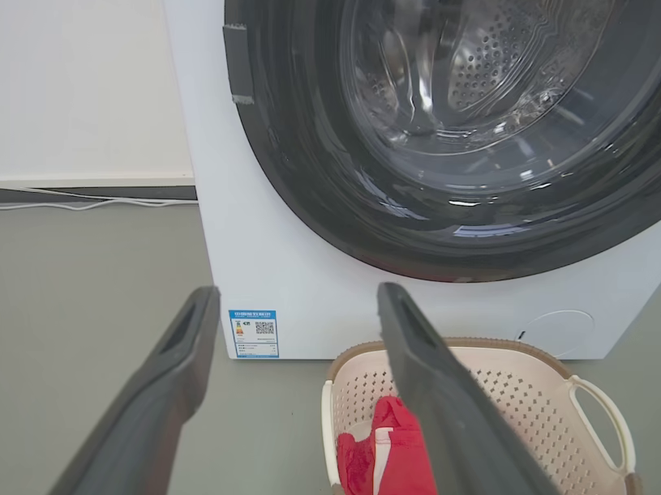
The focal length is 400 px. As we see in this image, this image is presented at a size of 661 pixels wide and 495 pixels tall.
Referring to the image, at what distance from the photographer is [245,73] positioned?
13.95 inches

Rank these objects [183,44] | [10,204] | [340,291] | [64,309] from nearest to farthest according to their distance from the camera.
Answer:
[183,44], [340,291], [64,309], [10,204]

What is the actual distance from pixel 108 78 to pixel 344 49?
81.0 centimetres

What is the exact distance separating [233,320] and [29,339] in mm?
477

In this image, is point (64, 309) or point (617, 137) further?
point (64, 309)

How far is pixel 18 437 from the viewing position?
0.57m

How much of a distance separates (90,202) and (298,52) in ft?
3.49

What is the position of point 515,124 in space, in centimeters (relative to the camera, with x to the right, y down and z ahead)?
(19.3, -13.0, 43.3)

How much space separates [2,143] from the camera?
102.1 centimetres

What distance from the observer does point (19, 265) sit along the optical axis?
91.2 centimetres

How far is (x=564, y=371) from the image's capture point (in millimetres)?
495

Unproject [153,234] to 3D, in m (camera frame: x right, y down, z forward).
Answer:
(-0.472, -0.035, 1.027)

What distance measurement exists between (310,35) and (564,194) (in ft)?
1.03

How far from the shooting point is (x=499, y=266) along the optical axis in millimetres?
466

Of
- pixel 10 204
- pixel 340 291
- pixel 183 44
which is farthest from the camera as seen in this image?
pixel 10 204

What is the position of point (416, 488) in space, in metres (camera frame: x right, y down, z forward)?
(0.099, 0.278, 0.447)

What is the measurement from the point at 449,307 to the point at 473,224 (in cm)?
14.8

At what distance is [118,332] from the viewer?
750 mm

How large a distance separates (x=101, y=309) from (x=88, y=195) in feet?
1.56

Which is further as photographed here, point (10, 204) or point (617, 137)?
point (10, 204)

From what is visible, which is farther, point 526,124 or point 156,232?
point 156,232

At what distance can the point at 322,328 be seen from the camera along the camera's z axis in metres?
0.59

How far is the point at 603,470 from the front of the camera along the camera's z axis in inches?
17.45
